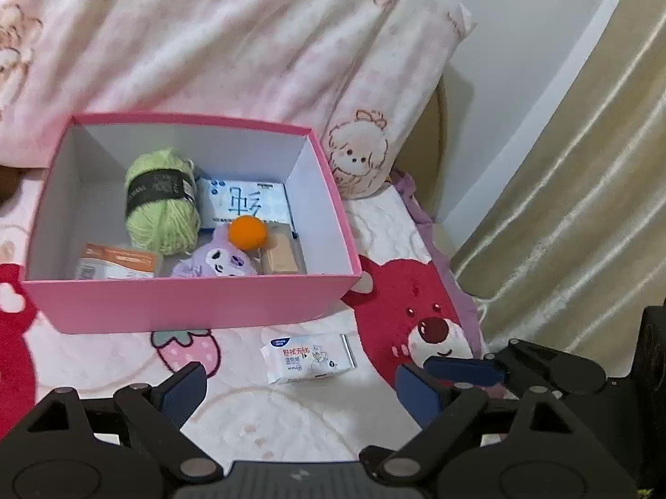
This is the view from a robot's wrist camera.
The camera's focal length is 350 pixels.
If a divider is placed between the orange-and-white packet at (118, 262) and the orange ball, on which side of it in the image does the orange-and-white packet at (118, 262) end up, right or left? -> left
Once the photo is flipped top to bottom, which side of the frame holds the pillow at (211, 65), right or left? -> left
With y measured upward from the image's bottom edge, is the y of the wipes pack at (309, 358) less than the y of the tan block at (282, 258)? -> yes
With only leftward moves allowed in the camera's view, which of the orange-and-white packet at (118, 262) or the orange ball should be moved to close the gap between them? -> the orange ball
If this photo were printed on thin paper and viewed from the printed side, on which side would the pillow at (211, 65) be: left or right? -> left
